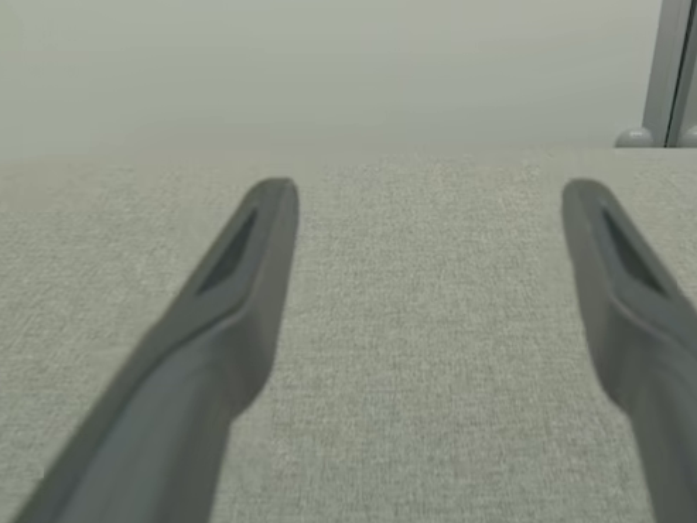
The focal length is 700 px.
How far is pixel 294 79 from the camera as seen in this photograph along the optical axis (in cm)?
69.9

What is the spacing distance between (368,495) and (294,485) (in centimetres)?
2.3

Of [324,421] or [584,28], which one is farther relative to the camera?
[584,28]

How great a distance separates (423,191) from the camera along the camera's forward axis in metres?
0.374

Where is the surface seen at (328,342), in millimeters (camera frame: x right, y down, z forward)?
(-7, 31, 280)

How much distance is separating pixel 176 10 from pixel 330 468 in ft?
1.828

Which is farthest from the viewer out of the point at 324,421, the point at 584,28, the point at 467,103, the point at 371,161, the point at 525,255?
the point at 467,103

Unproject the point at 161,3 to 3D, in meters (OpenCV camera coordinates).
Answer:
(-0.181, -0.250, 0.666)

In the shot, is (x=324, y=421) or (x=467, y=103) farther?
(x=467, y=103)

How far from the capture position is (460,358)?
0.264 metres

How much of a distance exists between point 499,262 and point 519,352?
2.32 inches

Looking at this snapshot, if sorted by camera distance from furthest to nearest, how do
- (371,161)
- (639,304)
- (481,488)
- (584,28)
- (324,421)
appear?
(584,28), (371,161), (324,421), (481,488), (639,304)

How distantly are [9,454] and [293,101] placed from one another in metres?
0.516

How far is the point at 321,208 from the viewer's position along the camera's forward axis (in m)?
0.369

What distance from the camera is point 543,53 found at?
25.60 inches

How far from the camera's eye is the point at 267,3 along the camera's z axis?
653 millimetres

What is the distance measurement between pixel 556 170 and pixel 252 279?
334mm

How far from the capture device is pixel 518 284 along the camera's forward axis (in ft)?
0.975

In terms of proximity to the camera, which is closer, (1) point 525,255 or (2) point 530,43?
(1) point 525,255

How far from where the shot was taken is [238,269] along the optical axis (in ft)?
0.285

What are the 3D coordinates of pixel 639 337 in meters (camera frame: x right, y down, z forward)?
(0.033, 0.009, 0.076)

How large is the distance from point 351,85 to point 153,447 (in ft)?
2.156

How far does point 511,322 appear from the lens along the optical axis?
0.907 ft
